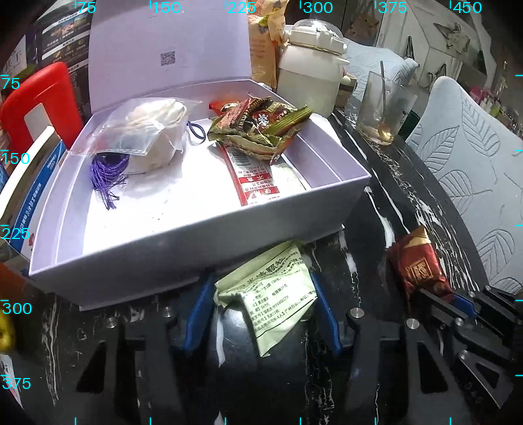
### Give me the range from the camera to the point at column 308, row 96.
9.3 inches

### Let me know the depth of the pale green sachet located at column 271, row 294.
3.8 inches

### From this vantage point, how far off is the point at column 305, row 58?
7.5 inches

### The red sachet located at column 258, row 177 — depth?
6.5 inches

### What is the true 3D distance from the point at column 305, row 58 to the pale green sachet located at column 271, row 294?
10.6 inches

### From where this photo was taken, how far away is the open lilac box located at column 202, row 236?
3.5 inches

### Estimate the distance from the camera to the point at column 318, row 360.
3.8 inches

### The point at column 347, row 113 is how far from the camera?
13.2 inches

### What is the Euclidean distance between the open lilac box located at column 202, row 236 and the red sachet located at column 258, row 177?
3.6 inches

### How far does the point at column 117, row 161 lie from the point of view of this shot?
6.4 inches

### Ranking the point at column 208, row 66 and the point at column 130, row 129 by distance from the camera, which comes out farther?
the point at column 208, row 66

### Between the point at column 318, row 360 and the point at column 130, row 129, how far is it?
8.0 inches

